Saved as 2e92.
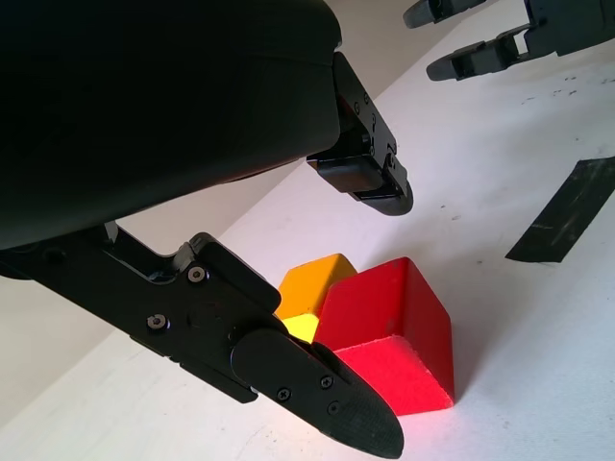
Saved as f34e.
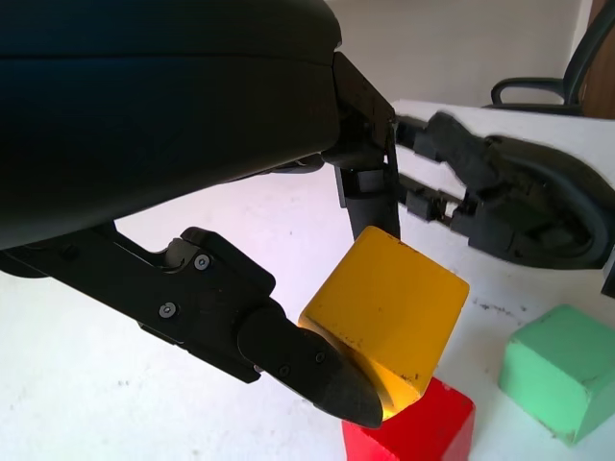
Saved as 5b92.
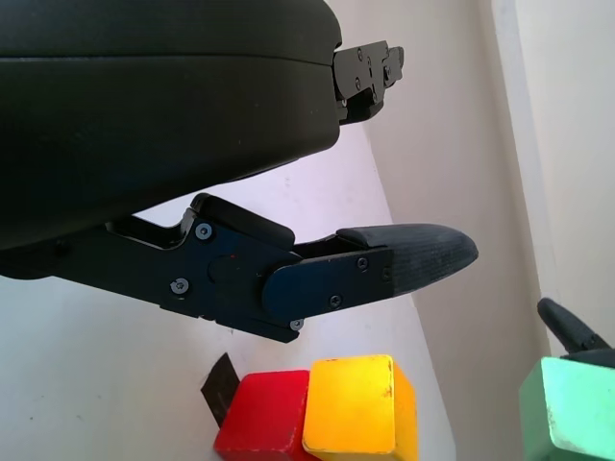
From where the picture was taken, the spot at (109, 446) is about 5.7 inches away.
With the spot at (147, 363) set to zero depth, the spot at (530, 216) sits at 8.6 inches.
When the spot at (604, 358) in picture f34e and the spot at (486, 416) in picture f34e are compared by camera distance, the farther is the spot at (486, 416) in picture f34e.
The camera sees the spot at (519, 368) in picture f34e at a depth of 8.1 inches.
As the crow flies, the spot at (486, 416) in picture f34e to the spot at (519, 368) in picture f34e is 1.4 inches.
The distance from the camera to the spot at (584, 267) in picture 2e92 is 6.5 inches.
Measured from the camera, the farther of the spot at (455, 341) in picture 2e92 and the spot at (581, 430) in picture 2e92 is the spot at (455, 341) in picture 2e92.
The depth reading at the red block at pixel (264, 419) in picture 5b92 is 7.4 inches.
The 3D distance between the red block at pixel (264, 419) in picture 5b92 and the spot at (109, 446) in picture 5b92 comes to 2.8 inches.
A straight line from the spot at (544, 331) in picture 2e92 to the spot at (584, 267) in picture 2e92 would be 1.4 inches long.
